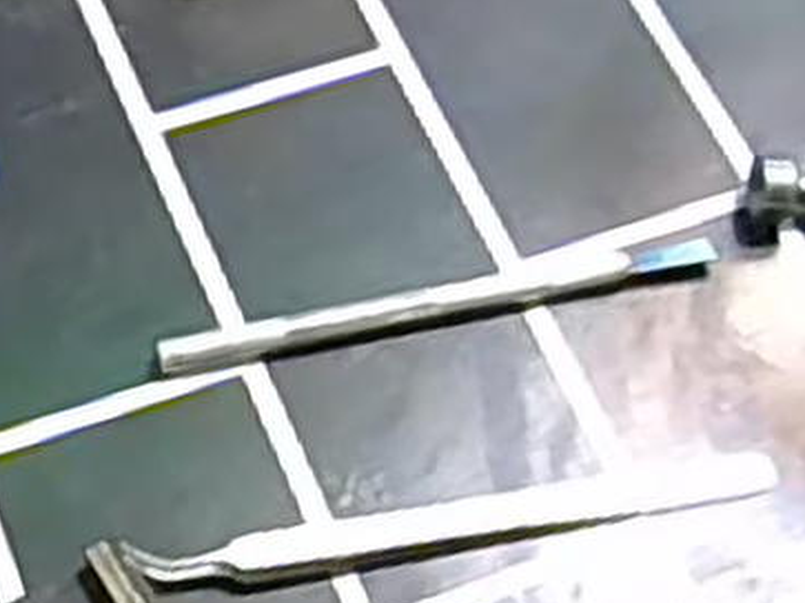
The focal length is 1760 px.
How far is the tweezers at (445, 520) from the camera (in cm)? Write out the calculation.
Edge pixels: (139, 570), (777, 473)
Real size across the view ≈ 14.8 cm
Size in the image = √((777 - 139)² + (570 - 473)²) = 645 px
Depth = focal length × real size / size in the image = 1760 × 14.8 / 645 = 40.4 cm
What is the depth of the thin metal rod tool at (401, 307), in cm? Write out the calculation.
Edge pixels: (154, 362), (714, 248)
Real size across the view ≈ 13.8 cm
Size in the image = √((714 - 154)² + (362 - 248)²) = 571 px
Depth = focal length × real size / size in the image = 1760 × 13.8 / 571 = 42.5 cm
